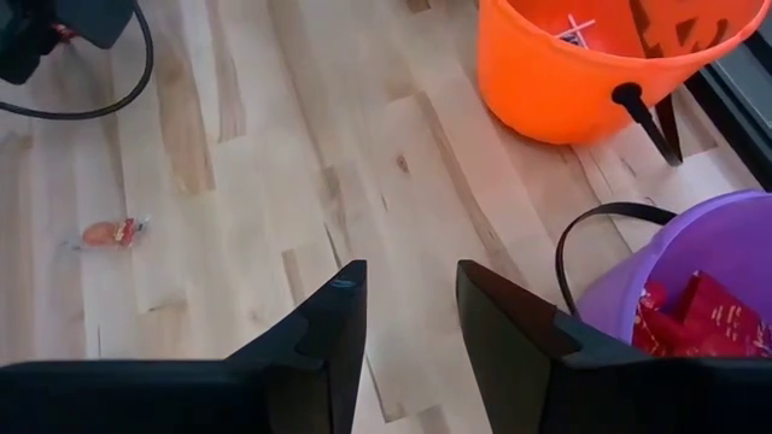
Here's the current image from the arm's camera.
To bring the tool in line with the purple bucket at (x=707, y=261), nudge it right.
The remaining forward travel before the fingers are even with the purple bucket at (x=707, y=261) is 0.140 m.
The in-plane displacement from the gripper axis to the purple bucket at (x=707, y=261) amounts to 0.208 m right and 0.067 m down.
